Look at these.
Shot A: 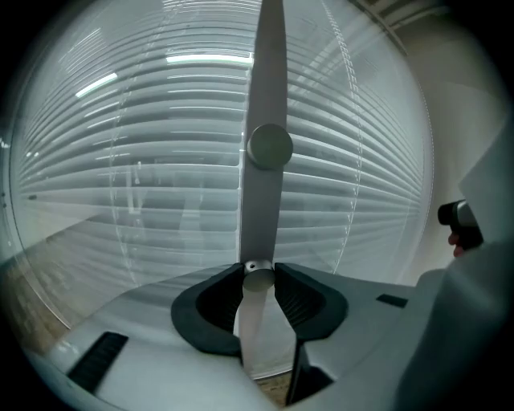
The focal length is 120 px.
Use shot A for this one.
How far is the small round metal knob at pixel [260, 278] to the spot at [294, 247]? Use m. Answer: 0.100 m.
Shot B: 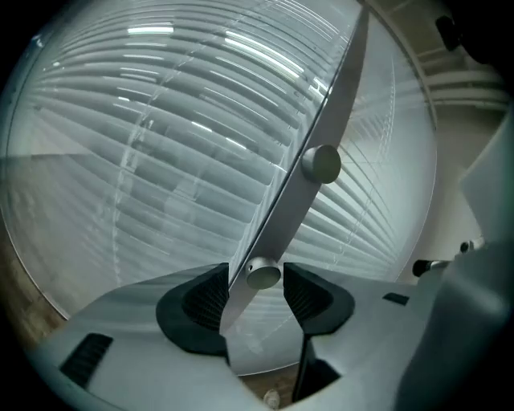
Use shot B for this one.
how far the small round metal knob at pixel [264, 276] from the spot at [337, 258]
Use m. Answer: 0.200 m.
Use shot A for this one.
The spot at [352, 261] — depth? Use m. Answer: 0.217 m.
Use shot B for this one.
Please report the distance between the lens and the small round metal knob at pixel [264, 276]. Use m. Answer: 0.092 m.
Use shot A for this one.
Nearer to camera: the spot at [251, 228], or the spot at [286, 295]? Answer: The spot at [286, 295].
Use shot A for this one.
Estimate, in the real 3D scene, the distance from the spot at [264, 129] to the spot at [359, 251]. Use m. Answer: 0.306 m.
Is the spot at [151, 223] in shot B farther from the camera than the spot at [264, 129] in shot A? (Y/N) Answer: Y.
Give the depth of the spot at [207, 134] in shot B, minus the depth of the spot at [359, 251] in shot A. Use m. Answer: -0.117 m.
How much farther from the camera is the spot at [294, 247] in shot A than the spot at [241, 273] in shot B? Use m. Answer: 0.061 m.
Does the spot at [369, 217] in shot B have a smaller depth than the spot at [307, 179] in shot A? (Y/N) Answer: N.
